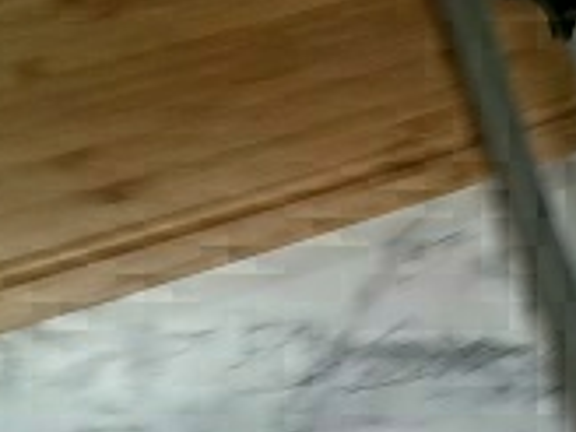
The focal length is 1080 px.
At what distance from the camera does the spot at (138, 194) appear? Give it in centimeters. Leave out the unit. 40.2
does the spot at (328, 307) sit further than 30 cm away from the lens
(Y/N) Y
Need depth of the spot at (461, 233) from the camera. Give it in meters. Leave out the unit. 0.440
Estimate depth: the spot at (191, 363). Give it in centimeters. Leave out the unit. 41.8
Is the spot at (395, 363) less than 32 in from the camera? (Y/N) Y
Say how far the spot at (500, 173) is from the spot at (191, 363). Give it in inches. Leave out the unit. 5.5
